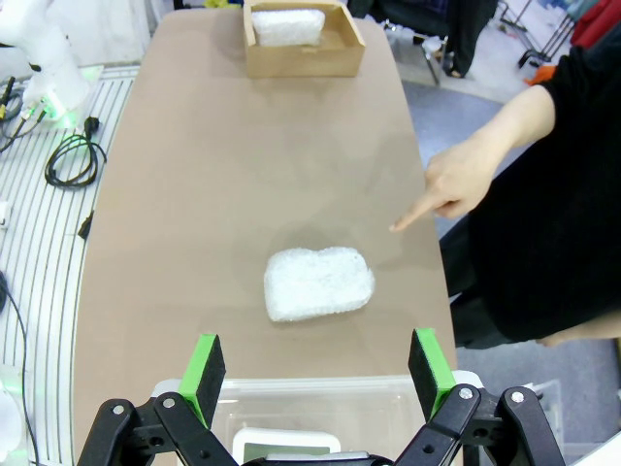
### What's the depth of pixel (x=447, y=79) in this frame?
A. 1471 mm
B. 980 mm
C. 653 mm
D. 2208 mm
D.

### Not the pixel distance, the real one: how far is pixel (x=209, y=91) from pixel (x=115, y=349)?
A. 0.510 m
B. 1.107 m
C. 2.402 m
A.

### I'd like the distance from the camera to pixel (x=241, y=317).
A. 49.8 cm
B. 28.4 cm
A.

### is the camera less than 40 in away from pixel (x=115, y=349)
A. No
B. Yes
B.

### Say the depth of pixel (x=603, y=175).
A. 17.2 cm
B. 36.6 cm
B.

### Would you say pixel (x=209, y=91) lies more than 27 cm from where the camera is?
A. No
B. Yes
B.

